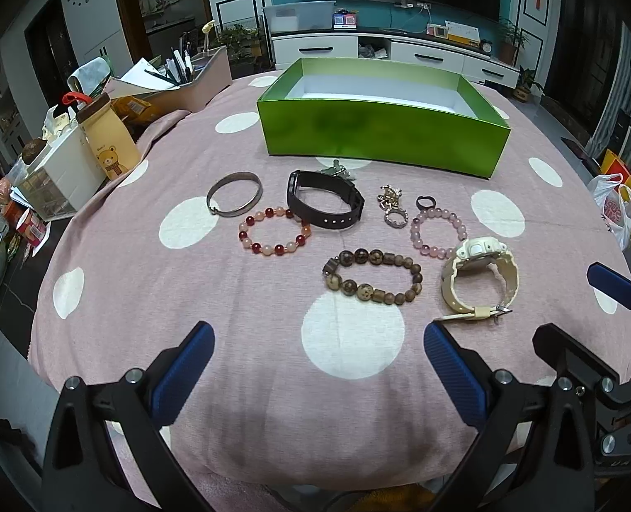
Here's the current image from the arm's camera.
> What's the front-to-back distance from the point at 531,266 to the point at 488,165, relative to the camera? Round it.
approximately 0.05 meters
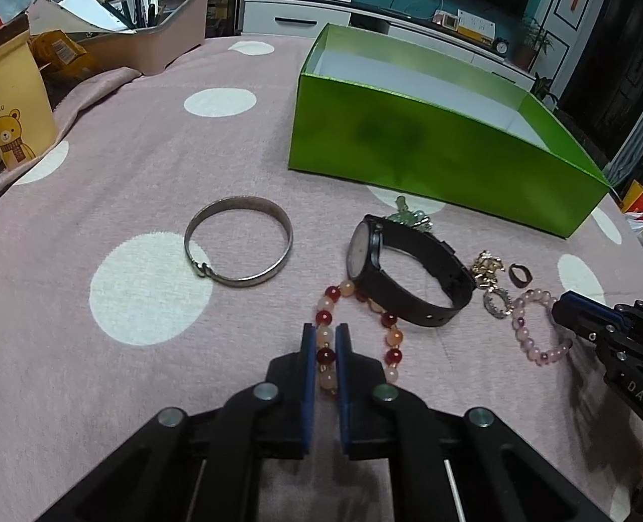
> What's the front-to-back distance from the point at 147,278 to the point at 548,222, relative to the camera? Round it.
approximately 0.08 meters
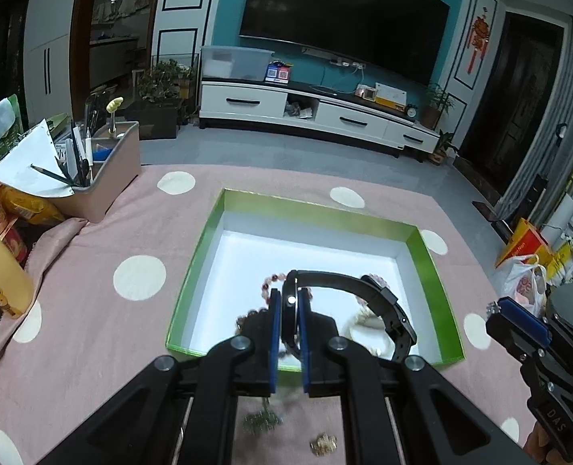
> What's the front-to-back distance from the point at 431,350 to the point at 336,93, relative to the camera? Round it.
approximately 1.45 meters
